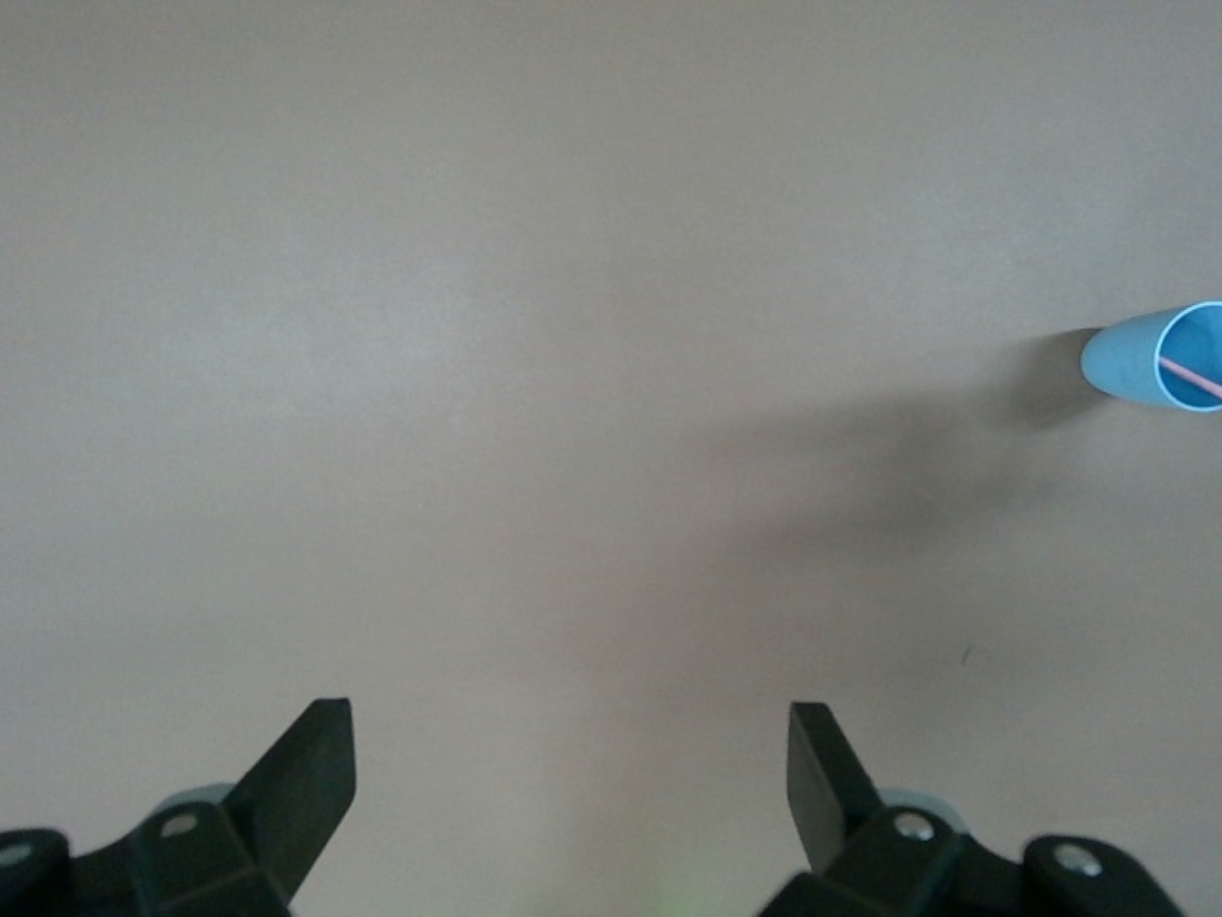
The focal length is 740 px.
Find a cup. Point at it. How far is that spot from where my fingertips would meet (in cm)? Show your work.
Where the fingertips would meet: at (570, 746), depth ≈ 16.4 cm
Cup: at (1146, 358), depth ≈ 53.7 cm
Forward = object depth - fingertip depth = 53.7 - 16.4 = 37.3 cm
Right of the fingertips ≈ 39.8 cm
Down from the fingertips ≈ -14.2 cm
Straight-line distance = √(forward² + right² + down²) = √(37.3² + 39.8² + (-14.2)²) = 56.4 cm
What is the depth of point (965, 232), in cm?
60.9
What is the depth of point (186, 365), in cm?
62.0
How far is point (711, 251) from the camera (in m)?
0.610
